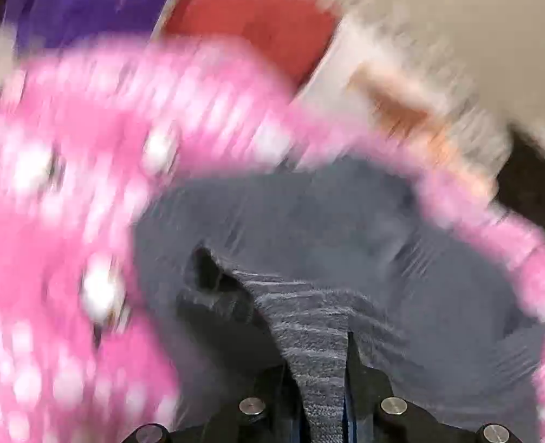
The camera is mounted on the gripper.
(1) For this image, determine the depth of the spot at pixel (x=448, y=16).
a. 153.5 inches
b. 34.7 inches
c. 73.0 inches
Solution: b
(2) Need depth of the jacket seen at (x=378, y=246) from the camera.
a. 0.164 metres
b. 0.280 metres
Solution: b
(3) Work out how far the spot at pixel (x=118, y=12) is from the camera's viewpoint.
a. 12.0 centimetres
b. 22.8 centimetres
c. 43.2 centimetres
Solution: c
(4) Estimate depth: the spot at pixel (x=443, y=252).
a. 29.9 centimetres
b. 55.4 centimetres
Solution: a
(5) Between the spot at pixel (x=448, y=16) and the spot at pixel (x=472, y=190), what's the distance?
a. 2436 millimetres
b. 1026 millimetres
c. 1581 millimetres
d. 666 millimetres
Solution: d
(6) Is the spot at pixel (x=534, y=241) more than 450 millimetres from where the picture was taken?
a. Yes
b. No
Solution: a
